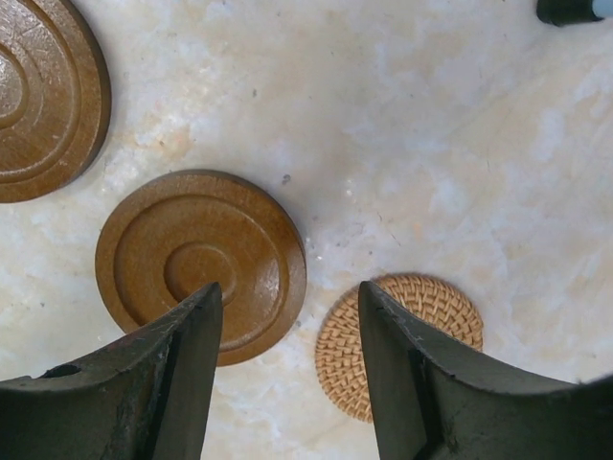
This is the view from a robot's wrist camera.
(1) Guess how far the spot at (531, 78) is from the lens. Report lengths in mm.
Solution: Depth: 201 millimeters.
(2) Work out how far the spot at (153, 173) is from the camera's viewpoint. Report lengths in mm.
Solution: I'd say 208 millimeters.
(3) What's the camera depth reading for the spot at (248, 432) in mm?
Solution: Around 261 millimeters.
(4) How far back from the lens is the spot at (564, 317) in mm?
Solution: Roughly 243 millimeters from the viewpoint.
